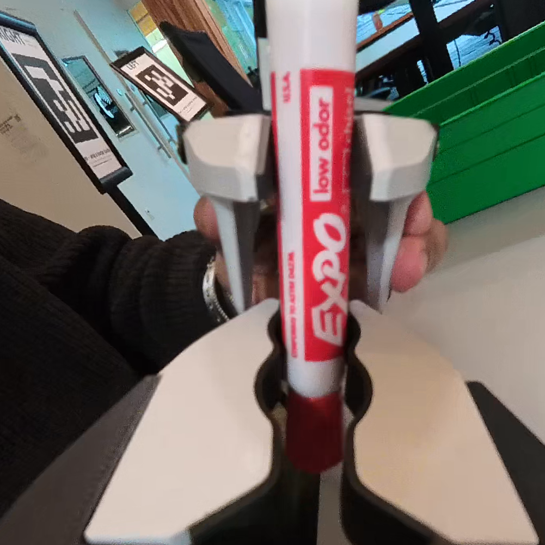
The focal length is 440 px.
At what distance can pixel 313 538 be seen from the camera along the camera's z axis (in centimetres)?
24.2

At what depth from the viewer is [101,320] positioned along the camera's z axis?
1.243ft

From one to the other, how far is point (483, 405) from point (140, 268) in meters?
0.339

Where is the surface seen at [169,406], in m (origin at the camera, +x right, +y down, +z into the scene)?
(-0.020, 0.028, 0.087)

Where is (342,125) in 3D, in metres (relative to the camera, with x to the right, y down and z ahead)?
(0.015, -0.029, 0.094)

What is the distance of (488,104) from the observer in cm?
38.7

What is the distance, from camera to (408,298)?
39.0 centimetres

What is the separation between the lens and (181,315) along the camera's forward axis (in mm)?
353

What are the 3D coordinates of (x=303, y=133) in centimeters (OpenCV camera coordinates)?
(0.7, -2.7, 9.3)

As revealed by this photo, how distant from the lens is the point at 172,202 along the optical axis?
4725 millimetres

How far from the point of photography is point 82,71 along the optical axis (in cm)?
464.7

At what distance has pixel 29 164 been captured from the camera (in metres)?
3.903

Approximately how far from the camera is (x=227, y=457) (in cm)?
7.4
